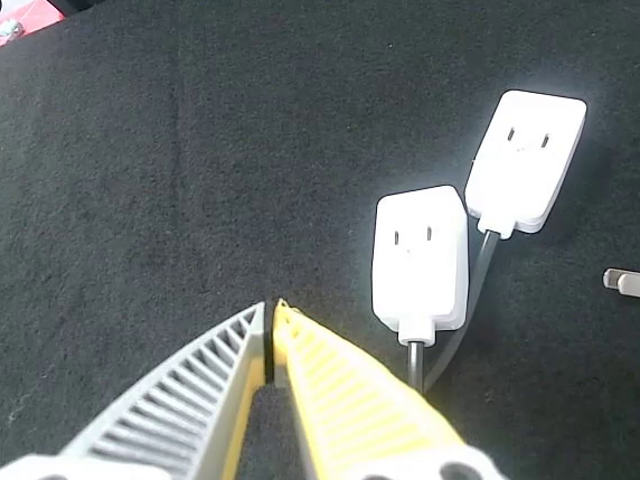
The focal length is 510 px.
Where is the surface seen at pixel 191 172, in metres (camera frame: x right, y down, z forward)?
(-0.065, -0.034, 0.257)

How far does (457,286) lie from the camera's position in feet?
0.57

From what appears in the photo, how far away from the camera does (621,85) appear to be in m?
0.22

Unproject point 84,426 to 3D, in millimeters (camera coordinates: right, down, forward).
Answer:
(-95, 75, 204)

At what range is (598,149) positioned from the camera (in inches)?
8.05

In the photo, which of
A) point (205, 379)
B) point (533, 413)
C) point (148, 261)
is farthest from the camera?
point (148, 261)

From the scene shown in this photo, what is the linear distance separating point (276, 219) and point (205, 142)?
69mm

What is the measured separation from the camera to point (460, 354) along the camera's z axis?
0.18 metres

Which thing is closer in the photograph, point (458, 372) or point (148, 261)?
point (458, 372)

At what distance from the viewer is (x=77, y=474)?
0.07 metres

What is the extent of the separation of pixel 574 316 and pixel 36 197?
270 millimetres

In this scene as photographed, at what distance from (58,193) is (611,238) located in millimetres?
265

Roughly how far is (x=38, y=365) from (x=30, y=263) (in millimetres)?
59

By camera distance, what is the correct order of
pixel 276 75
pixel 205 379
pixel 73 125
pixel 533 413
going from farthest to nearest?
pixel 73 125
pixel 276 75
pixel 533 413
pixel 205 379

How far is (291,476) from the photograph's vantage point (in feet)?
0.57

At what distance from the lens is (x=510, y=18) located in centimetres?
25.0

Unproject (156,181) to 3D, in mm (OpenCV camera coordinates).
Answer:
(-85, -30, 260)

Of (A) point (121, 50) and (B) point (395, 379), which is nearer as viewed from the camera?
(B) point (395, 379)

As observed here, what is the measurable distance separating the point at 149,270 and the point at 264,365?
13.4 centimetres

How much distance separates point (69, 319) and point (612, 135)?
24.5 centimetres

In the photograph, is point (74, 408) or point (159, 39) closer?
point (74, 408)

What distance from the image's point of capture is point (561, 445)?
0.523 feet

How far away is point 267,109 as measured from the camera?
265 millimetres
